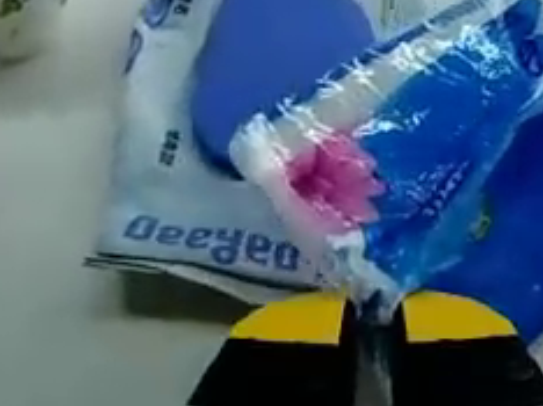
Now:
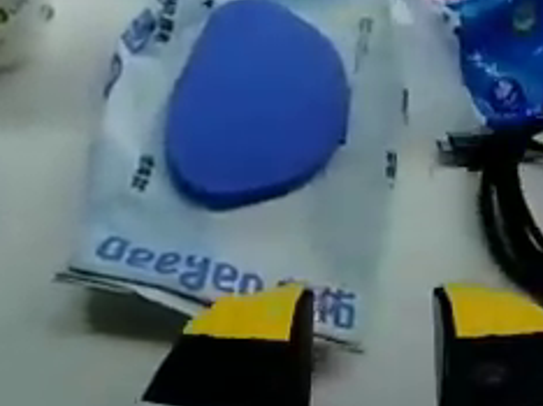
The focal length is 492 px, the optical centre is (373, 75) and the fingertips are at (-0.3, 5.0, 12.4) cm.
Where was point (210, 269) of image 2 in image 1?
[242, 241]
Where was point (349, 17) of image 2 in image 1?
out of view
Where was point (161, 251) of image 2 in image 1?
[191, 227]
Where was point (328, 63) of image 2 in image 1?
[353, 21]
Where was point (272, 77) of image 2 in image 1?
[296, 39]
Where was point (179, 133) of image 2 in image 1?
[205, 104]
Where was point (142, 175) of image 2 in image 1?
[169, 149]
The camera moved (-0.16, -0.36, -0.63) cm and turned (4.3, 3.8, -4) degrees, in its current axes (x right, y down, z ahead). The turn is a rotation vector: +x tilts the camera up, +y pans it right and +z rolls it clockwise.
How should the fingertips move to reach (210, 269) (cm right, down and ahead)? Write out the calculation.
Same point in image 1: (242, 241)
Lens distortion: too large to triangulate
Depth by eye ~ 14.2 cm
Right of the camera ~ -5.2 cm
Down from the camera ~ 6.2 cm
From the fingertips = (right, down, depth) - fingertips = (-5.2, 6.2, 14.2) - (-0.3, 5.0, 12.4) = (-4.9, 1.2, 1.8) cm
If I closed now, would that point be between the fingertips? no
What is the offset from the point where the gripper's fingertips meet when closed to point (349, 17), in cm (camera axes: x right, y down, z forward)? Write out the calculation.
Same point in image 1: out of view, so can't triangulate
Depth by eye ~ 25.6 cm
Right of the camera = (x - centre x) * depth / focal length = (349 - 373) * 25.6 / 492 = -1.2 cm
Down from the camera = (y - centre y) * depth / focal length = (17 - 75) * 25.6 / 492 = -3.0 cm
From the fingertips = (right, down, depth) - fingertips = (-1.2, -3.0, 25.6) - (-0.3, 5.0, 12.4) = (-0.9, -8.0, 13.2) cm
If I closed now, would that point be between the fingertips? no
